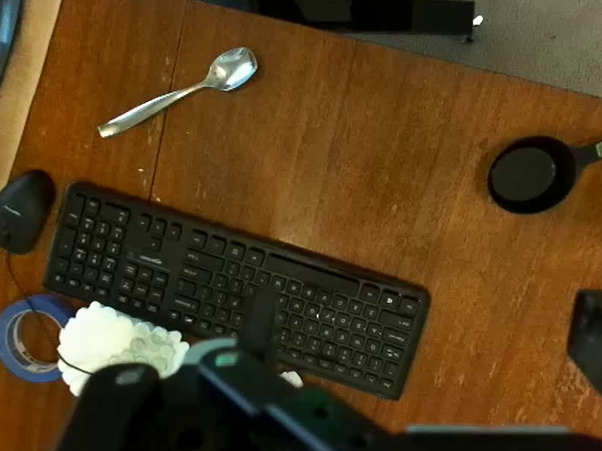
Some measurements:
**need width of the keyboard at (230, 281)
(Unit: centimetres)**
12.8 cm

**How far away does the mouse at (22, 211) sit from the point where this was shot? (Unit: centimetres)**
64.2 cm

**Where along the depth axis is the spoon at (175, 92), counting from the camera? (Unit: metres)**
0.624 m

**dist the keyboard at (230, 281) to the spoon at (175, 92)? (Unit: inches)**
8.9 in

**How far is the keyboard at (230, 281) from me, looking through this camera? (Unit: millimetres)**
643 mm

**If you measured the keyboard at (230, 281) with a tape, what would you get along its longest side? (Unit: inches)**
17.8 in

